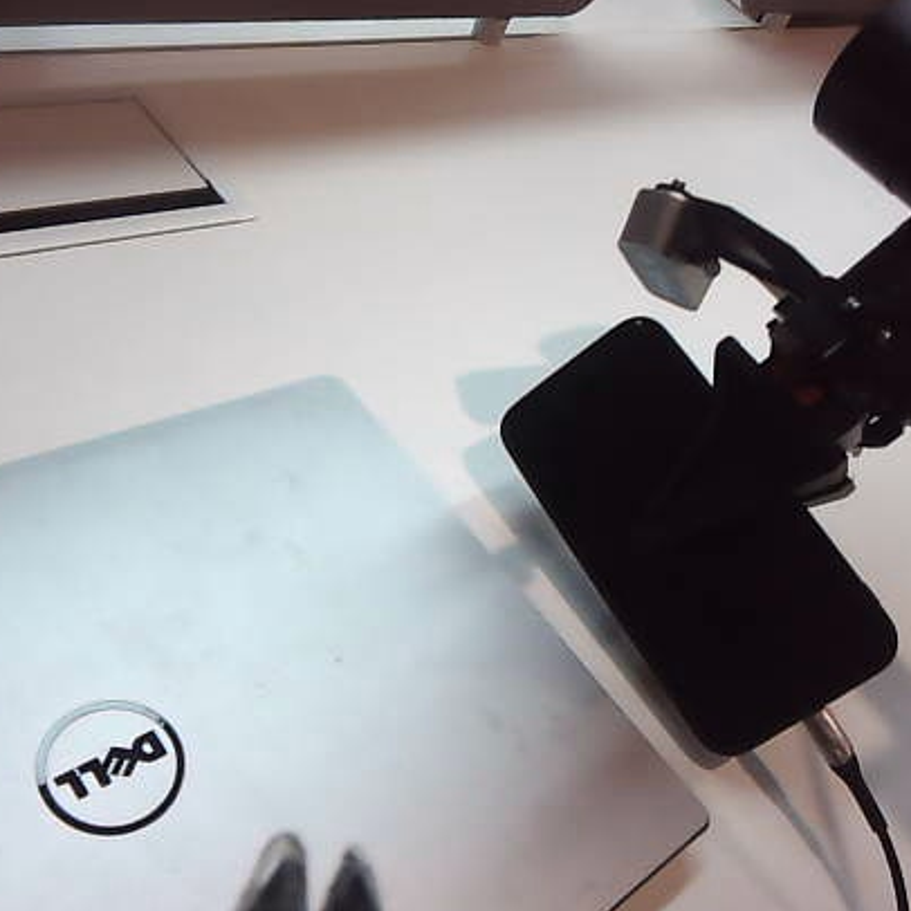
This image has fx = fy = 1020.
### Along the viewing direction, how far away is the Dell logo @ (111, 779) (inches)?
Somewhere near 11.2 in.

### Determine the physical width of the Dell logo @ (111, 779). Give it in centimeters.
I'd estimate 4.0 cm.

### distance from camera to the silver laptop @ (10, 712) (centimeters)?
Roughly 28.9 cm from the viewpoint.

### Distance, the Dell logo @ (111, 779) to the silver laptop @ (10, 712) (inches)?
I'd say 1.4 in.

